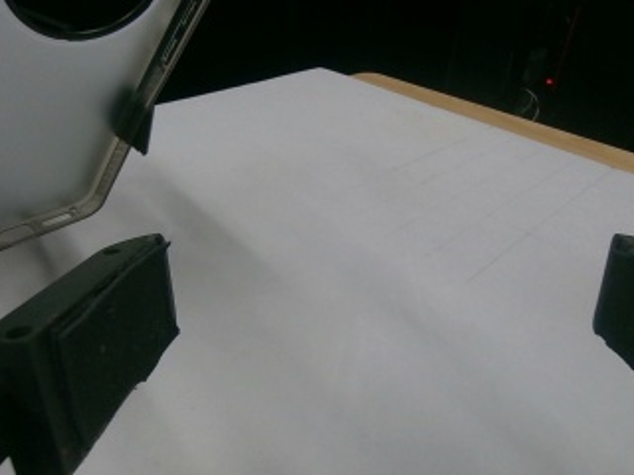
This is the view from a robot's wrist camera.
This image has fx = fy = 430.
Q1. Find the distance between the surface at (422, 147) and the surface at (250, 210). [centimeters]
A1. 17.9 cm

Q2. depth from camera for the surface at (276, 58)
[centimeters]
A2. 139.2 cm

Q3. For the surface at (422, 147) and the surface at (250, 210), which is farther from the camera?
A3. the surface at (422, 147)

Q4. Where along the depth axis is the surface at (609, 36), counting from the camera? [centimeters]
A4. 151.9 cm

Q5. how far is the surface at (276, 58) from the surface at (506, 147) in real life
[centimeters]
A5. 115.6 cm

